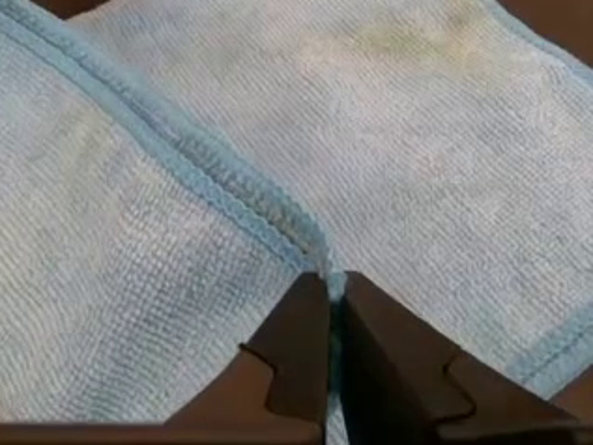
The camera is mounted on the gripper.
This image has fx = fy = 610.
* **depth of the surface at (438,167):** 19.0 centimeters
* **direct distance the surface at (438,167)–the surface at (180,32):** 10.9 centimeters
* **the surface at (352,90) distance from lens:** 20.6 centimeters
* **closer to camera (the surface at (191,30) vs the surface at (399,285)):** the surface at (399,285)
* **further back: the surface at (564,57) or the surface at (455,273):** the surface at (564,57)
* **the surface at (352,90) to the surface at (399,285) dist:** 7.2 centimeters
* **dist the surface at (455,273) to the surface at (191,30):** 13.1 centimeters
